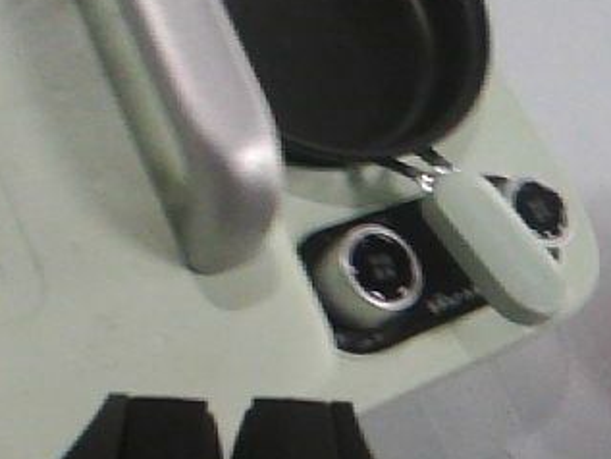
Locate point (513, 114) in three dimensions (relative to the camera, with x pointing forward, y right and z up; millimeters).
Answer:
(431, 92, 51)

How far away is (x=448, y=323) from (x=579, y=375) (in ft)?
0.433

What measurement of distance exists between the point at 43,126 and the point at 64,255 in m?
0.038

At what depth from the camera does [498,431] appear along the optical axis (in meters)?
0.423

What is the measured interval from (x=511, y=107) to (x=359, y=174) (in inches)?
3.96

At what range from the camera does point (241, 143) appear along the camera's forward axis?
22.2cm

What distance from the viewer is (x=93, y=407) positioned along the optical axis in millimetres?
240

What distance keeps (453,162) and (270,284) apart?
15.2cm

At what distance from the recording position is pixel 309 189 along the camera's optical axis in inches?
13.99

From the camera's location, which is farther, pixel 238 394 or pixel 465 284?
pixel 465 284

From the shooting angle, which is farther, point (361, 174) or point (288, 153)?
point (361, 174)

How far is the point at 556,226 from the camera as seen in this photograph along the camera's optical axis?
0.381 m

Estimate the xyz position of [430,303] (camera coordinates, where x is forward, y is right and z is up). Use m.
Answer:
(0.357, 0.047, -0.028)

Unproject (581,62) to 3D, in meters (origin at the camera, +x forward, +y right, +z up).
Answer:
(0.576, 0.161, 0.098)

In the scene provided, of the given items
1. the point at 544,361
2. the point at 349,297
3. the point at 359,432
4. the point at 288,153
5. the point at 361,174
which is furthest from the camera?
the point at 544,361

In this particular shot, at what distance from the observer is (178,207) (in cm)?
26.2

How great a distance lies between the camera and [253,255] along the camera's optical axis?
0.867 feet

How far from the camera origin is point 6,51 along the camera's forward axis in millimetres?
264

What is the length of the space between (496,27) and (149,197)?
344 mm

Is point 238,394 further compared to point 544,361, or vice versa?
point 544,361

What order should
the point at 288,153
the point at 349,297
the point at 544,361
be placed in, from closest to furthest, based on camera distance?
1. the point at 349,297
2. the point at 288,153
3. the point at 544,361

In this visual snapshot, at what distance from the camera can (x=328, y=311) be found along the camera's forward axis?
1.084ft

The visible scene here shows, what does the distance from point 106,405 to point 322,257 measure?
22.5 centimetres
